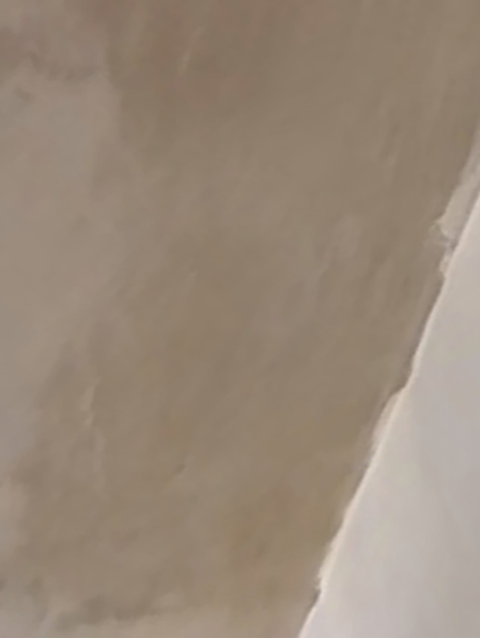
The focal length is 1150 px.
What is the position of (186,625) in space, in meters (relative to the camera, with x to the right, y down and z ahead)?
(-0.085, 0.486, 1.901)

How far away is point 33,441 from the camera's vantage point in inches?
47.17

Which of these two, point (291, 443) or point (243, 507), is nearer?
point (291, 443)

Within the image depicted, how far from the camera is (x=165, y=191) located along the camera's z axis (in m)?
0.80

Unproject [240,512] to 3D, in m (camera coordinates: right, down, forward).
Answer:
(0.000, 0.236, 1.449)

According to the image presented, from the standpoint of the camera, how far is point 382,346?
1.04 m

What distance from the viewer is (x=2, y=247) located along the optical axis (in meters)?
0.86

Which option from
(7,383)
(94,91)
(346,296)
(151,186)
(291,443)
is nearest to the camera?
(94,91)

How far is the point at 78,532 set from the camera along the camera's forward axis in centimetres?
147.6

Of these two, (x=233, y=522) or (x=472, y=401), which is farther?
(x=233, y=522)

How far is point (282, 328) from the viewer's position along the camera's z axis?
3.313 feet

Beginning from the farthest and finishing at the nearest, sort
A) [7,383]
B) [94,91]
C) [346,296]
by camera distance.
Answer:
[7,383], [346,296], [94,91]

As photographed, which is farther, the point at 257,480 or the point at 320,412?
the point at 257,480

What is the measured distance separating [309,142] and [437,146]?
86mm

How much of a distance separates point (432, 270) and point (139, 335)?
0.824 ft

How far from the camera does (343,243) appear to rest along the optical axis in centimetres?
87.9

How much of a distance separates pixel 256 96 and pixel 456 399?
0.40m

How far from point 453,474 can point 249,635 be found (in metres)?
1.02

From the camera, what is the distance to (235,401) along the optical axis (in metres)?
1.12

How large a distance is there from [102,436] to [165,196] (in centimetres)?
45.2

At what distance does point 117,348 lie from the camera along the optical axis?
3.297 feet

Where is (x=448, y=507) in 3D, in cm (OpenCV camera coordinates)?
(18.0, 16.2, 101.6)

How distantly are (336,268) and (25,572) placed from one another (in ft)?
2.93
